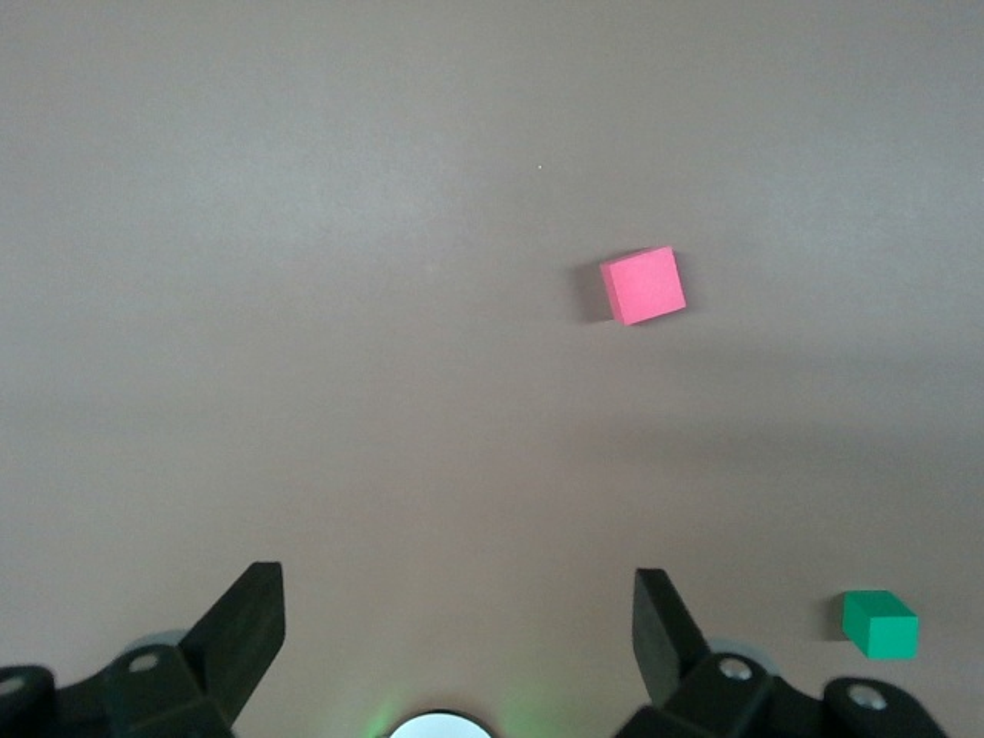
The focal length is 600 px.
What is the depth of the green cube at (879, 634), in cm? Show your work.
True size ≈ 7.0 cm
Endpoints: (879, 591), (879, 658)
Size in pixels = 658 - 591 = 67 px
Depth = focal length · true size / size in pixels = 600 · 7.0 / 67 = 62.7 cm
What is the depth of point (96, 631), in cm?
71.2
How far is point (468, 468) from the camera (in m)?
0.654
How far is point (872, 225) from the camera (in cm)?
58.8
